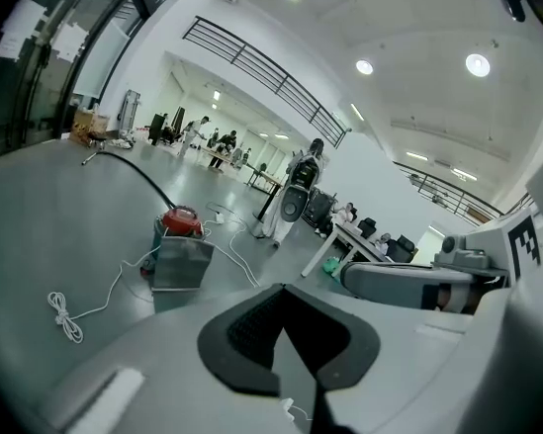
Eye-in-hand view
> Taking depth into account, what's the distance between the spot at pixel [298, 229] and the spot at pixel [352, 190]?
1.88 metres.
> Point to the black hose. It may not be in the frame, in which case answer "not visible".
[148, 180]
